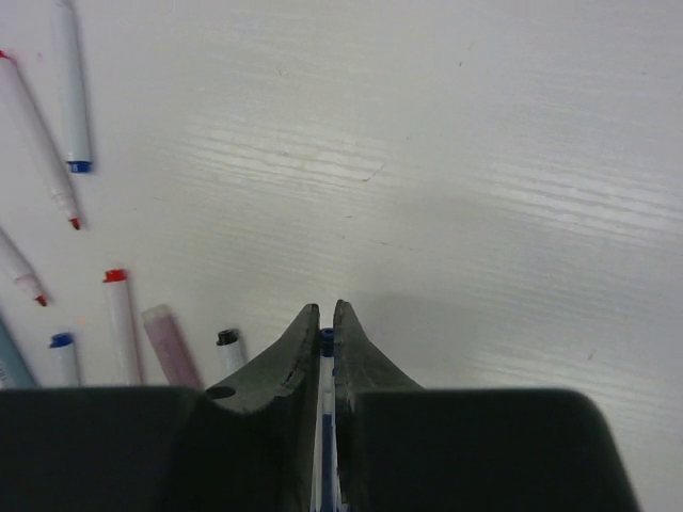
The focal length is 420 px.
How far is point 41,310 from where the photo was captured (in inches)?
8.16

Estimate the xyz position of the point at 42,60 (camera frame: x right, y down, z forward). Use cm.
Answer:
(-13.7, -9.0, 18.9)

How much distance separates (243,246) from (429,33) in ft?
0.381

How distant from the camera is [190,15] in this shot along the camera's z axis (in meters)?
0.177

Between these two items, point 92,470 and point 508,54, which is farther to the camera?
point 508,54

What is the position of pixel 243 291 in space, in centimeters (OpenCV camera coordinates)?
(-4.5, 1.5, 19.0)

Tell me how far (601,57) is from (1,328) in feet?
0.967

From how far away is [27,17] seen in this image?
187 mm

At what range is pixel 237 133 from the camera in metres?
0.181

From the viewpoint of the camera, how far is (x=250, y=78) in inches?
6.95

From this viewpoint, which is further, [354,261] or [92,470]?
[354,261]

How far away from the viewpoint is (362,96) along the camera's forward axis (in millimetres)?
171

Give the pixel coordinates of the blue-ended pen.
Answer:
(327, 341)

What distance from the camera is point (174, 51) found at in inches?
7.08

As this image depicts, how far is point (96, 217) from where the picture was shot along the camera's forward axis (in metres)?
0.196

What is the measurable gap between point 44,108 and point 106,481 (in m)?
0.219

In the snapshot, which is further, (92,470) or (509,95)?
(509,95)

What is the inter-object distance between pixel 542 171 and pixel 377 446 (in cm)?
16.0
